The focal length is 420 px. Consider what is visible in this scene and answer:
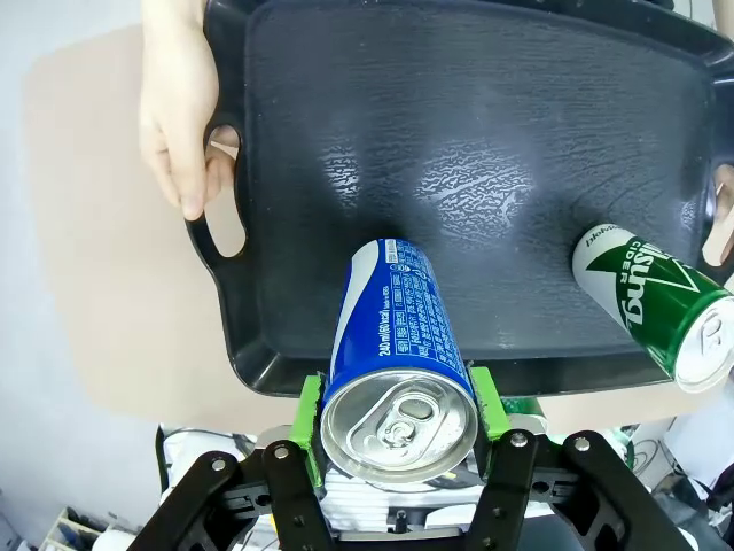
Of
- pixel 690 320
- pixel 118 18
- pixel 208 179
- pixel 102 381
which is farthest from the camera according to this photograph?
pixel 102 381

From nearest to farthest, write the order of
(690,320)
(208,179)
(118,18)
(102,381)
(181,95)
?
(690,320), (181,95), (208,179), (118,18), (102,381)

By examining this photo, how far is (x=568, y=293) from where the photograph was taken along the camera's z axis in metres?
0.280

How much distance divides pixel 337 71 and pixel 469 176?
0.348ft

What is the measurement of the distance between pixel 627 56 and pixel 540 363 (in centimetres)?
23.7

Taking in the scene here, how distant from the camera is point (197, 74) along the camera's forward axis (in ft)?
0.677

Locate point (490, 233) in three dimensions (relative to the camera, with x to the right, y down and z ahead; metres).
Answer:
(0.083, -0.031, 0.267)

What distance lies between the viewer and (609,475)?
82mm

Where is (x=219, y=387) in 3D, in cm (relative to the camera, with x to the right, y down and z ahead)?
(-21.6, 15.7, 57.1)

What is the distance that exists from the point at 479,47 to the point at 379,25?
0.064m

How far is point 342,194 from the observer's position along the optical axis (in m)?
0.263

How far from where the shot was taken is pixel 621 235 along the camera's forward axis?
232mm

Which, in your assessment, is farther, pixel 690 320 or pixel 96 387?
pixel 96 387

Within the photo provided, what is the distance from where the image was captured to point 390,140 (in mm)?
249

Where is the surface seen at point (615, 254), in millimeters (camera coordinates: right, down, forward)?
(152, -16, 222)

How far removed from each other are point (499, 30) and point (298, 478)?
260mm

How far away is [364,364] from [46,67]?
23.69 inches

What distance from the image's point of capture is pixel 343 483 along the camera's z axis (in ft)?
2.773

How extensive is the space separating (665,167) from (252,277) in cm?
31.2

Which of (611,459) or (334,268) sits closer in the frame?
(611,459)

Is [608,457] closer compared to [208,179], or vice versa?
[608,457]

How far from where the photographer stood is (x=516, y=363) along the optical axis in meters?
0.300

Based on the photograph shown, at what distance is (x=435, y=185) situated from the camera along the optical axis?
257mm
